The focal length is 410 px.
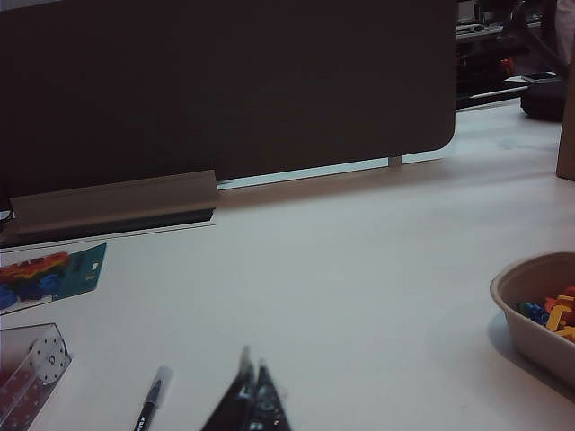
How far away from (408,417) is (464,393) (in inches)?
1.75

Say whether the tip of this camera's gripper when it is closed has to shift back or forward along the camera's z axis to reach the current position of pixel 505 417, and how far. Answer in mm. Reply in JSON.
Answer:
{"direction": "forward", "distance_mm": 168}

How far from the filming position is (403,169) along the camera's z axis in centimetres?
71.3

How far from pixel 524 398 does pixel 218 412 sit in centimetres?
21.1

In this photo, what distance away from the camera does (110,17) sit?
24.47 inches

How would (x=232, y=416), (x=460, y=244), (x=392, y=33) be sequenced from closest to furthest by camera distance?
(x=232, y=416), (x=460, y=244), (x=392, y=33)

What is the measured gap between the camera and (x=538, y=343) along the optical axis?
27.3 cm

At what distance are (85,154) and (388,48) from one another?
1.767ft

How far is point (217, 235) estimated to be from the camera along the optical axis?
579mm

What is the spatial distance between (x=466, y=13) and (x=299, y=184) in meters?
3.58

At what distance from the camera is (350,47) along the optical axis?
0.64 meters

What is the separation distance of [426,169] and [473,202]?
6.13 inches

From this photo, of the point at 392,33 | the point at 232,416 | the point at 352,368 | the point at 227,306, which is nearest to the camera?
the point at 232,416

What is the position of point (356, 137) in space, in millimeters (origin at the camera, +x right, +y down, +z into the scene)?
(109, -132, 703)

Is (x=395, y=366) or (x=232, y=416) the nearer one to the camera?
(x=232, y=416)

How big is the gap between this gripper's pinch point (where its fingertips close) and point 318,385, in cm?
23.4

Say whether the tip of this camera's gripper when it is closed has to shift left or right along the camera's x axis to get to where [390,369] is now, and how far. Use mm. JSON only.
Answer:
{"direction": "right", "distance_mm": 83}

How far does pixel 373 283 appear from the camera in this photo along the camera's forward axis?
0.42 metres

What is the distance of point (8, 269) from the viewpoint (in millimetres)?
551

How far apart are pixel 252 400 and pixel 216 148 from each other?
657mm

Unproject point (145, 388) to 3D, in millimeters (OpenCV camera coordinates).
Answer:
(-119, 142, 334)

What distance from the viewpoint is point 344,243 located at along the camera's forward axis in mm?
502

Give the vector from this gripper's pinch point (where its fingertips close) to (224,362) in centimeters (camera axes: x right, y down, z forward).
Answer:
(-4.9, 8.8, 25.1)

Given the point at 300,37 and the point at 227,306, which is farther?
the point at 300,37

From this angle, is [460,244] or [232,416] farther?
[460,244]

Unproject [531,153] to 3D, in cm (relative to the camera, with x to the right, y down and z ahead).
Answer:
(39.8, -10.0, 68.5)

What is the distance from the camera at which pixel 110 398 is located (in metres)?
0.33
